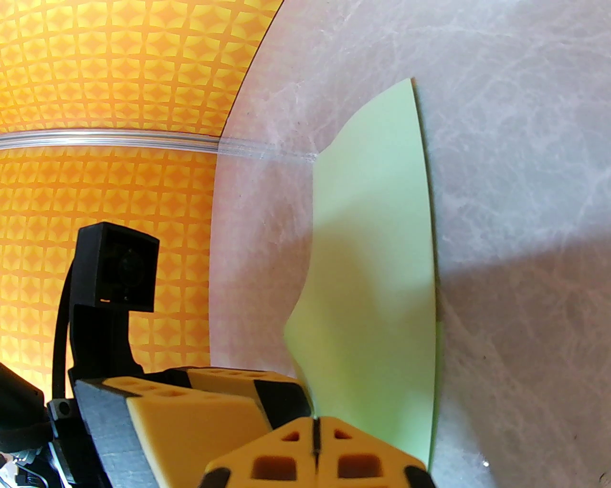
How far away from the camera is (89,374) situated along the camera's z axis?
12.0cm

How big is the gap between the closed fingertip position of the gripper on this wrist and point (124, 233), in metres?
0.133

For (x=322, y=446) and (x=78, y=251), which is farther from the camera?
(x=78, y=251)

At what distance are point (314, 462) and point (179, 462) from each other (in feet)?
0.133

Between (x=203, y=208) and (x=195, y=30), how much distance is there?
0.411m

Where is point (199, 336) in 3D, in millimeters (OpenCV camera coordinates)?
(-243, 160, 657)

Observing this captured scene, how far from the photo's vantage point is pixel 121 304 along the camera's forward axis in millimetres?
141

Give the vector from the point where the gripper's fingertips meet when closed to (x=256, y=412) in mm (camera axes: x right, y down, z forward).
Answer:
(-20, -2, 2)

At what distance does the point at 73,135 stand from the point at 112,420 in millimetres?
822

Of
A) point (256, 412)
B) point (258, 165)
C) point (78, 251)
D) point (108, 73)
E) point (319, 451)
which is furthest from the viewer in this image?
point (108, 73)

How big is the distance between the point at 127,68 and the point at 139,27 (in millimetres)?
112

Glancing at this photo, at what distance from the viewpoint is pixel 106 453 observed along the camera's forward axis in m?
0.069

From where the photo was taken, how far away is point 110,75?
1.476 feet

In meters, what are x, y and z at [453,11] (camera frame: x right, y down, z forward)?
(0.055, -0.098, 0.083)

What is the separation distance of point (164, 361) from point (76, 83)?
2.132ft

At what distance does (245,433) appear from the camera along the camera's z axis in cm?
8.7

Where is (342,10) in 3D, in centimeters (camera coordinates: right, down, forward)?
(2.2, -17.5, 16.6)

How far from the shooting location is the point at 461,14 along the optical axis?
0.261 ft

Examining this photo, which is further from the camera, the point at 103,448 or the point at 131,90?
the point at 131,90

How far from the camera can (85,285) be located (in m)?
0.124

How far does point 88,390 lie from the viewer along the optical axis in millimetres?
75

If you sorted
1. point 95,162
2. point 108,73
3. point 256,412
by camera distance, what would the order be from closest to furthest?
point 256,412, point 108,73, point 95,162

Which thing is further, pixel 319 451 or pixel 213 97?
pixel 213 97

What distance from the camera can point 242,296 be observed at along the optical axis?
1.143 feet

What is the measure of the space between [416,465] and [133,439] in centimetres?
7.7

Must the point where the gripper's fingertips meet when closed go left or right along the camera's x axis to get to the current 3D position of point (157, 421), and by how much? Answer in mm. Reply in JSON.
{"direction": "left", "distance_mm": 46}

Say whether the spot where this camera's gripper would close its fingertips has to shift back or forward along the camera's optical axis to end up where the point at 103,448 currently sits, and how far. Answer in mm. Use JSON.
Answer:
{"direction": "back", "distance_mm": 21}
